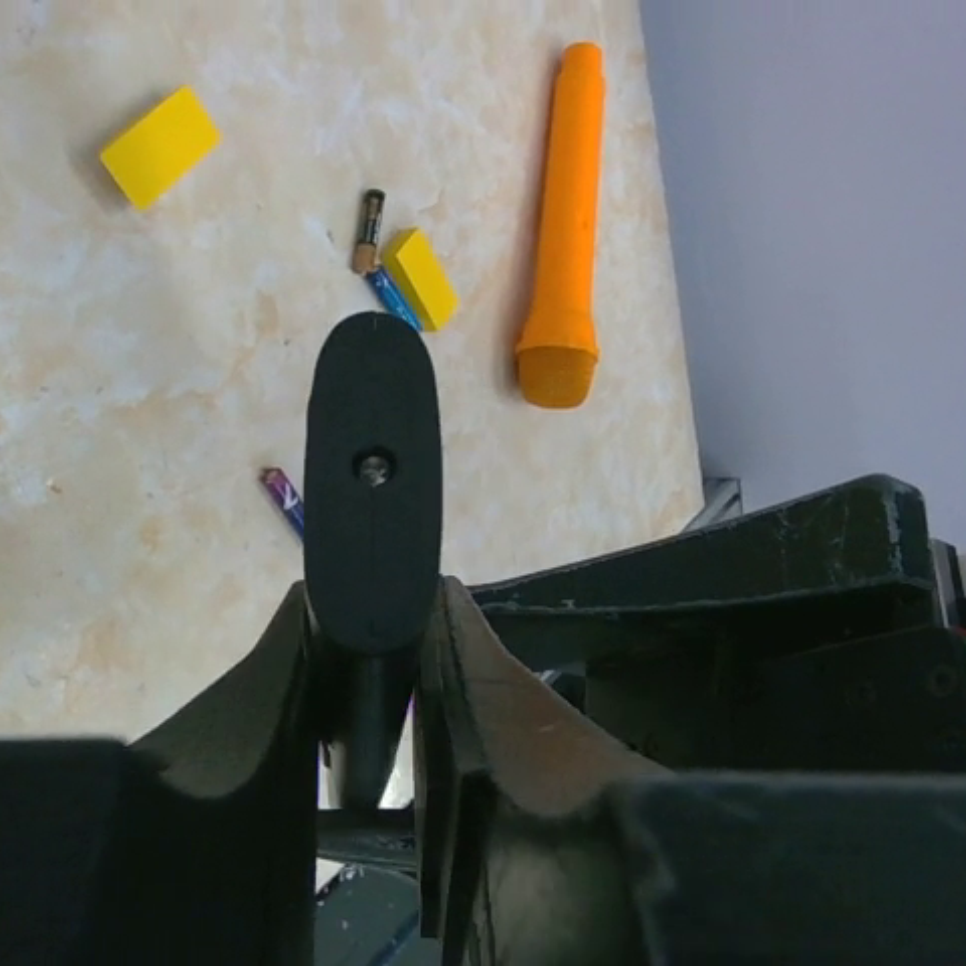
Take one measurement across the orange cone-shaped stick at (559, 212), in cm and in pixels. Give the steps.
Physical size ≈ 22.9 cm
Edges: (556, 407), (562, 57)
Size in the image = √((562 - 556)² + (407 - 57)²) = 350 px
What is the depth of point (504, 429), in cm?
53.5
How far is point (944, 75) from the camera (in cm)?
58.8
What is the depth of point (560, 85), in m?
0.550
